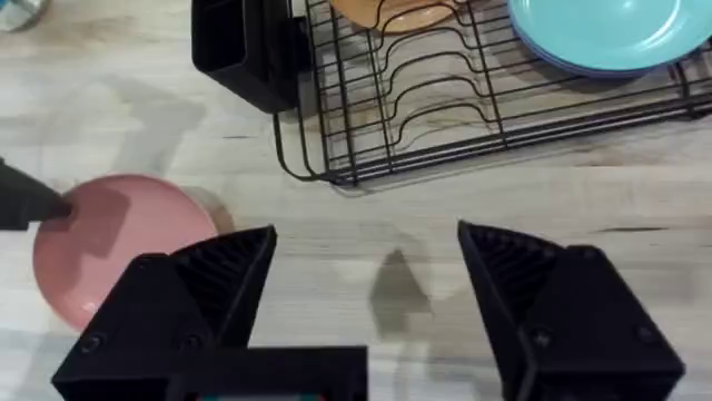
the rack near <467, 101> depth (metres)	0.412
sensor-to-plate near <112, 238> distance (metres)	0.417
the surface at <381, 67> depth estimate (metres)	0.442
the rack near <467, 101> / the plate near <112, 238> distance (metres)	0.388
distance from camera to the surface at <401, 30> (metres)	0.438
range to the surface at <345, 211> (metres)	0.417
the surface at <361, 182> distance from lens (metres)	0.420
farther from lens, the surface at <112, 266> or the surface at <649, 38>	surface at <112, 266>
